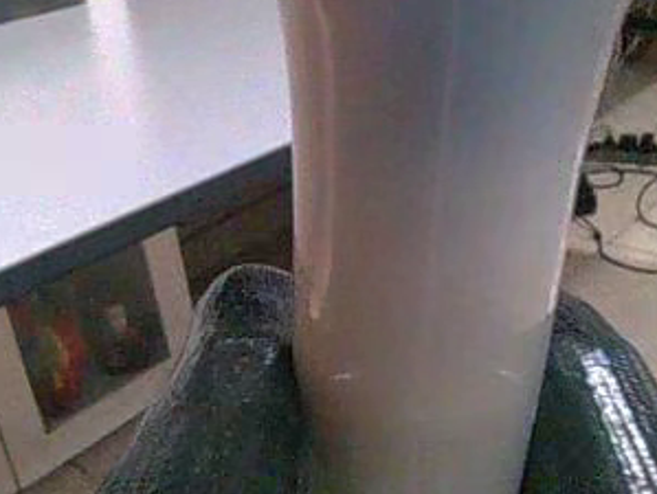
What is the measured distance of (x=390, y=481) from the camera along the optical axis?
0.072 meters

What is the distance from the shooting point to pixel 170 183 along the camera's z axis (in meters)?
0.457

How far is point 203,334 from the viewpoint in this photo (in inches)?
3.21

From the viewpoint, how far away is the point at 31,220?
1.429 ft

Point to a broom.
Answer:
(475, 141)

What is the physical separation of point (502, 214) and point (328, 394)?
2.1cm

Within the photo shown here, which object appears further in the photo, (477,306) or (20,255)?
(20,255)

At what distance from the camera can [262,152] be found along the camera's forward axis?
1.571ft

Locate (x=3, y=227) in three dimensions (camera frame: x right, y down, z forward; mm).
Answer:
(-158, -10, 432)

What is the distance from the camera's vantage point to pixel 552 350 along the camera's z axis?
7.7cm

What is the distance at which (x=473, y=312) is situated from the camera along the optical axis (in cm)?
6.4

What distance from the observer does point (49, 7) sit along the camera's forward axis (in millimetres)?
1059

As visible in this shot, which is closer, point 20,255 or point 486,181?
point 486,181

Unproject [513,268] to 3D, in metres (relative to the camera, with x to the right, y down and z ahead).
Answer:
(0.013, 0.002, 0.063)

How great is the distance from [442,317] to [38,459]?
1.219 metres

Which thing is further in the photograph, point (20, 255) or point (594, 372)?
point (20, 255)
